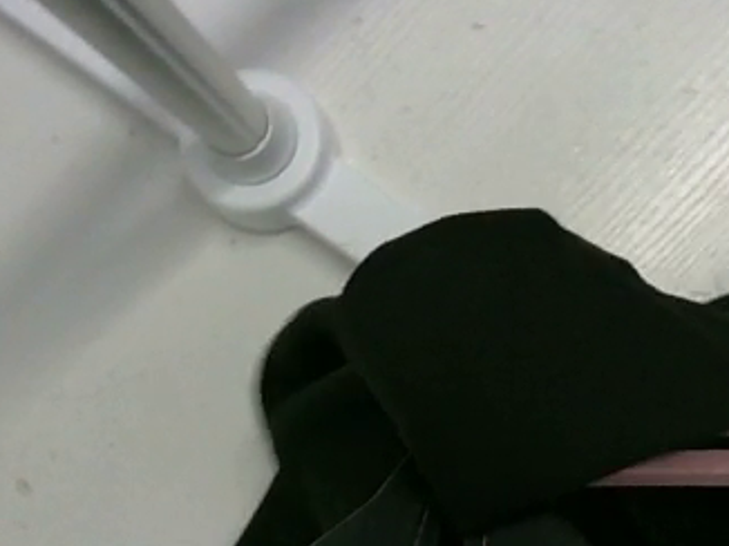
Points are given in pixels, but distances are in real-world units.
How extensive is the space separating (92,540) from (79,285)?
0.105m

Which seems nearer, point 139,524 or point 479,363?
point 479,363

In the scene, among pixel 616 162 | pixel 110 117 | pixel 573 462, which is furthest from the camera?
pixel 110 117

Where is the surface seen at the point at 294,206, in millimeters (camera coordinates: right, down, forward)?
(-26, -25, 347)

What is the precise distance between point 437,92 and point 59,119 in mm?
159

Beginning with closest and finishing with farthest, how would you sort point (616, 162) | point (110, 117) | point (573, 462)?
1. point (573, 462)
2. point (616, 162)
3. point (110, 117)

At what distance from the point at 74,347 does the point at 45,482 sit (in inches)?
2.23

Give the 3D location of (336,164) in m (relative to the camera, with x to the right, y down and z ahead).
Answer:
(-0.010, -0.042, 0.350)

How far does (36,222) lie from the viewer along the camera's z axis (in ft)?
1.284

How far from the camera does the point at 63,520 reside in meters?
0.374

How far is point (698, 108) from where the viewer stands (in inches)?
13.51

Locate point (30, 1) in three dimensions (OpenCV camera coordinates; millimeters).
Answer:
(-136, -112, 397)

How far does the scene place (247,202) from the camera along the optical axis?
1.134 ft

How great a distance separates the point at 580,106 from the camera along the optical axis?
35.3cm

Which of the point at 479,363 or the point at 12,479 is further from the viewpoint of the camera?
the point at 12,479

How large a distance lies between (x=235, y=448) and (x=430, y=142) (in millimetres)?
148

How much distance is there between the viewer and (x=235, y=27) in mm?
384

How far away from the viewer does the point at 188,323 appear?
37.4 cm

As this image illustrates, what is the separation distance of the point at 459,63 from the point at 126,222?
6.01 inches

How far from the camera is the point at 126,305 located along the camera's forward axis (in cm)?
38.0

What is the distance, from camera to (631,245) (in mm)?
342

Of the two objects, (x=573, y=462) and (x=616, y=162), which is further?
(x=616, y=162)

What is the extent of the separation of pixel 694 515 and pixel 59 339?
267mm
